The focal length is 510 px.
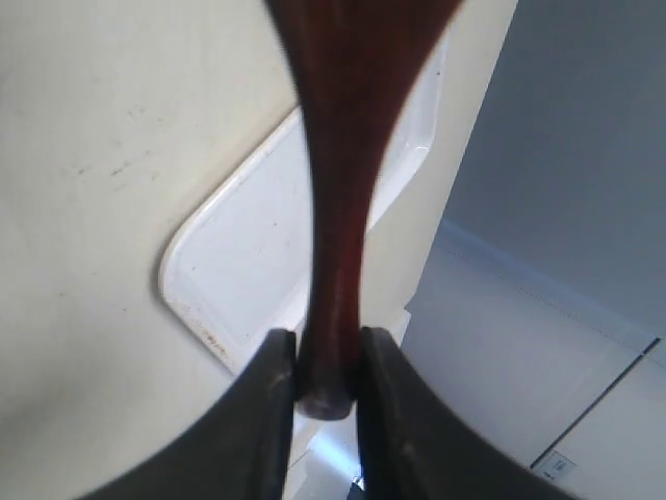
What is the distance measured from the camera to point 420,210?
0.572 metres

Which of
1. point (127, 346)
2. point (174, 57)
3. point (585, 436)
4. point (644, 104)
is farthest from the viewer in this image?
point (585, 436)

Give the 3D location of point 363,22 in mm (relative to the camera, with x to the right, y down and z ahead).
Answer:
(4, -28, 69)

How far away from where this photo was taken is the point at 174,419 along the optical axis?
0.318 m

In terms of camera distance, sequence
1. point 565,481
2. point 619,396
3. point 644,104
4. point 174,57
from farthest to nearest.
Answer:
1. point 565,481
2. point 619,396
3. point 644,104
4. point 174,57

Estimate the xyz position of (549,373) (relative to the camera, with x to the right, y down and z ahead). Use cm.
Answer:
(48.4, 32.0, 114.6)

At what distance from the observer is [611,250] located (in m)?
0.864

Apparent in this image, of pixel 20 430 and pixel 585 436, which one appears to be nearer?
pixel 20 430

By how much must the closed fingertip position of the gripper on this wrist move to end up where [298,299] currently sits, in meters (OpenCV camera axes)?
(-0.025, 0.021, 0.265)

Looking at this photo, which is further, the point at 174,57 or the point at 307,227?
the point at 307,227

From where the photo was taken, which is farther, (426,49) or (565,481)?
(565,481)

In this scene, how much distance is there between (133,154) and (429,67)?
24.9cm

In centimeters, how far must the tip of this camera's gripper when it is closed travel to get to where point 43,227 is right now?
11.1

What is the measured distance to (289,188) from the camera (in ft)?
0.952

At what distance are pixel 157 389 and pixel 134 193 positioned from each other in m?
0.135

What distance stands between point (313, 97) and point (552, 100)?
31.30 inches

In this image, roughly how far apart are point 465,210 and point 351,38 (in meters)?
0.963

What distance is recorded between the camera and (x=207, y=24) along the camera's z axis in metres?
0.185

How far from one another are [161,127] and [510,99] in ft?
2.402

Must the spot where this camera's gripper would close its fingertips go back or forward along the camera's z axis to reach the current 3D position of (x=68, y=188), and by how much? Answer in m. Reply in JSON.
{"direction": "forward", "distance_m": 0.050}

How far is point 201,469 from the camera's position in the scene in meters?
0.065

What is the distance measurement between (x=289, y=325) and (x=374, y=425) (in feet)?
0.983

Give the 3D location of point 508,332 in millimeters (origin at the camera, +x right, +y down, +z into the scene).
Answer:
(392, 230, 1144)

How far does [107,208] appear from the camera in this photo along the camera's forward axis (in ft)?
0.619

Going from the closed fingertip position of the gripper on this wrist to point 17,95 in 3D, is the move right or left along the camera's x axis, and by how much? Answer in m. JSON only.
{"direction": "left", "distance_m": 0.085}

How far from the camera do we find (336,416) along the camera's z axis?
115 mm

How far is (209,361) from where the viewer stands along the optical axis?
32.0 cm
